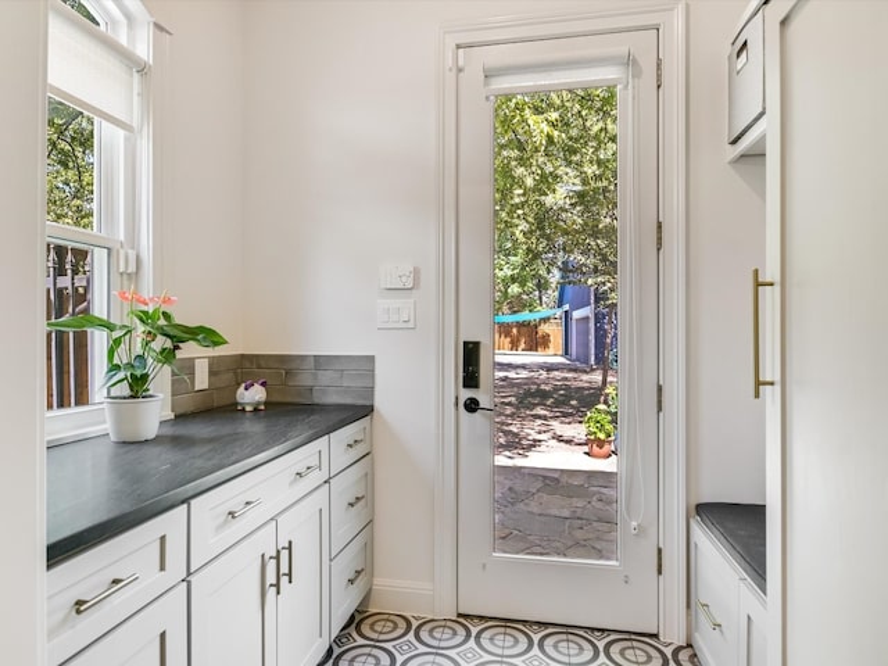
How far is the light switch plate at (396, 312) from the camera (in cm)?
218.8
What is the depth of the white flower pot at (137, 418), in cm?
147.5
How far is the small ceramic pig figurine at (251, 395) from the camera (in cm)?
206.2
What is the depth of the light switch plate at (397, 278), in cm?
218.0
